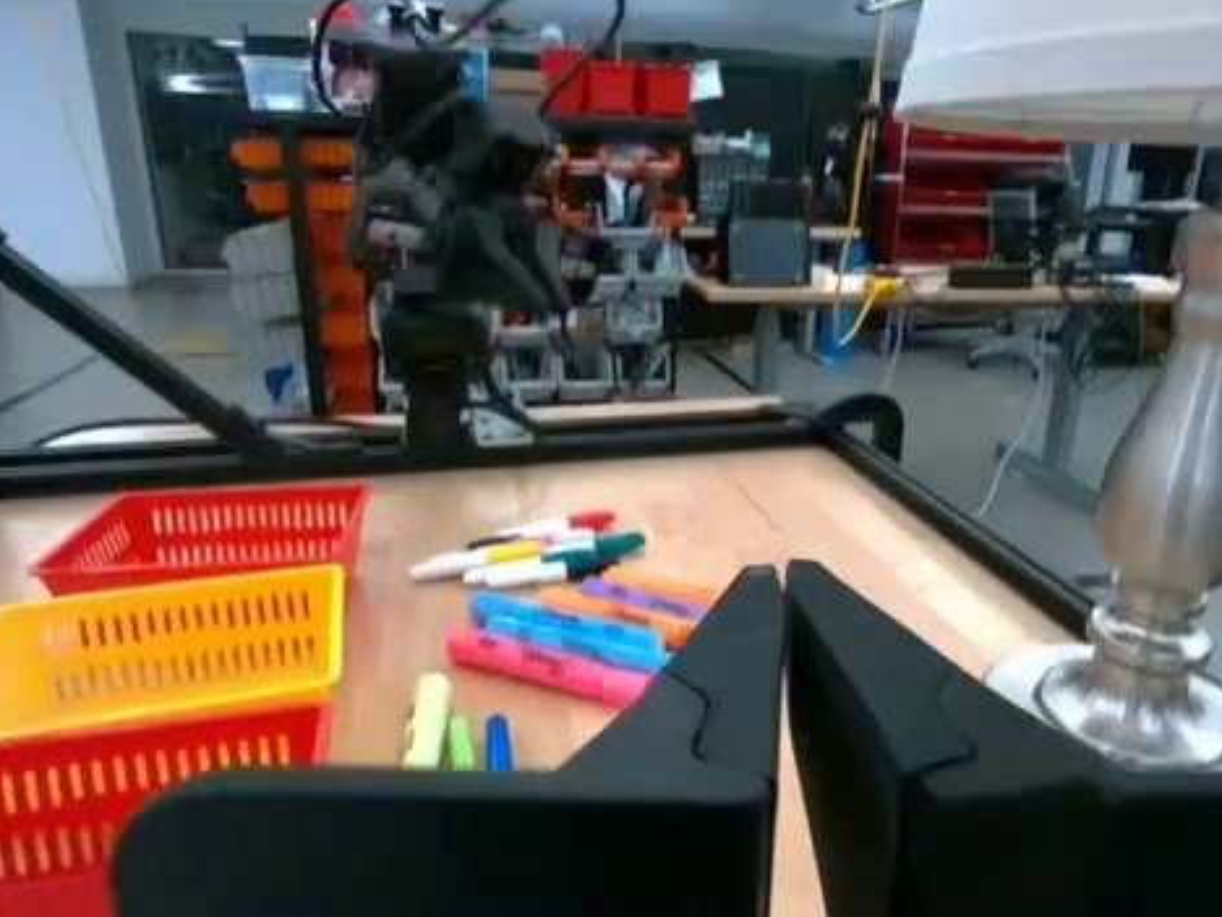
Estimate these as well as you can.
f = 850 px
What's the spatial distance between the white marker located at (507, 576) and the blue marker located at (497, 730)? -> approximately 159mm
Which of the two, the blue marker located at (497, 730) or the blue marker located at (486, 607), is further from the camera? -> the blue marker located at (486, 607)
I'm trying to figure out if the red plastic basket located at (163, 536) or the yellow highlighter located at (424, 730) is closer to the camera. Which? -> the yellow highlighter
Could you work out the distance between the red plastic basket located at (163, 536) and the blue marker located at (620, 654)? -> approximately 312mm
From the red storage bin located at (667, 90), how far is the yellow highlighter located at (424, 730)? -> approximately 2234mm
